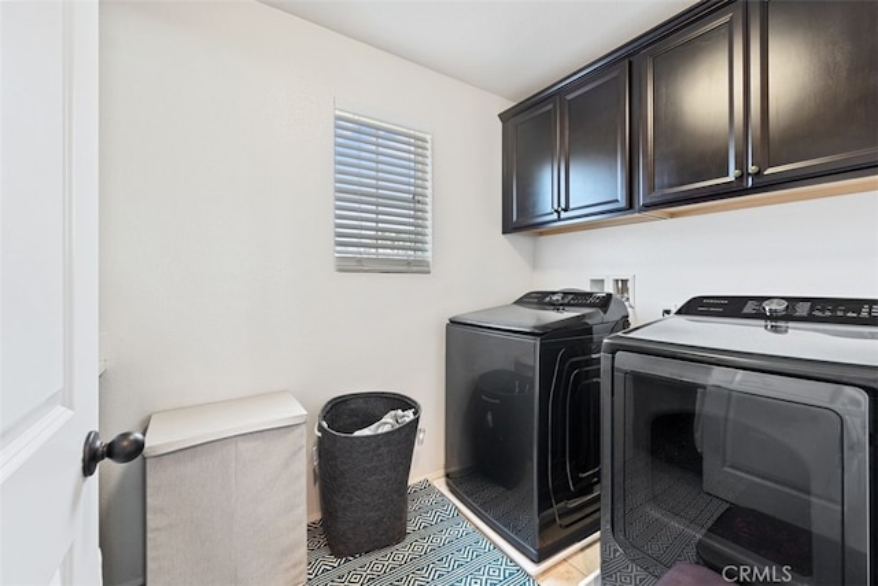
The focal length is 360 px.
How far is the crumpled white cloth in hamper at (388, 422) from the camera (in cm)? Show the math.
Edge pixels: (358, 436), (413, 408)
Real size ≈ 29.3 cm
Size in pixels = √((413 − 358)² + (436 − 408)²) = 62 px
Distance = focal length × real size / size in pixels = 360 × 29.3 / 62 = 170.1 cm
